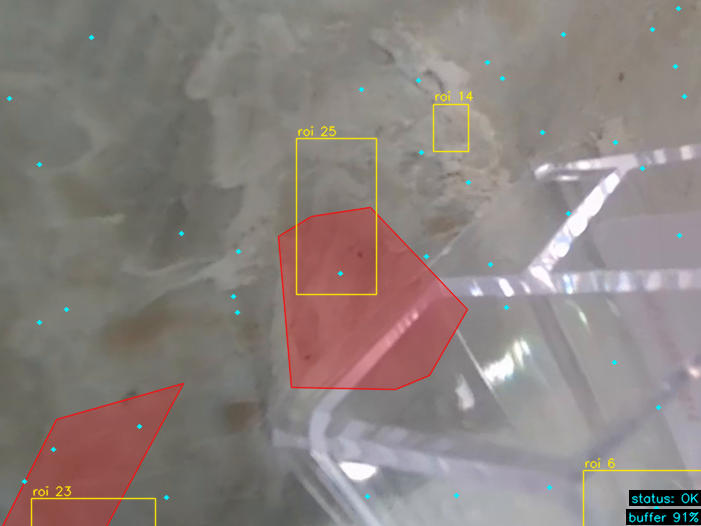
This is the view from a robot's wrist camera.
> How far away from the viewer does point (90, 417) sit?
8.9 centimetres
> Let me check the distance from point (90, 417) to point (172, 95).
3.9 centimetres
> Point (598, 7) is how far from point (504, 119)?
3.0 centimetres
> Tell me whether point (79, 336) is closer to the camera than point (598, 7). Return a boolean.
true
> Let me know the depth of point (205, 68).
8.7 centimetres
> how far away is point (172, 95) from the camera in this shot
8.6 centimetres
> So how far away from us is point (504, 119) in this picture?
10.6 centimetres
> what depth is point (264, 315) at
9.5 centimetres
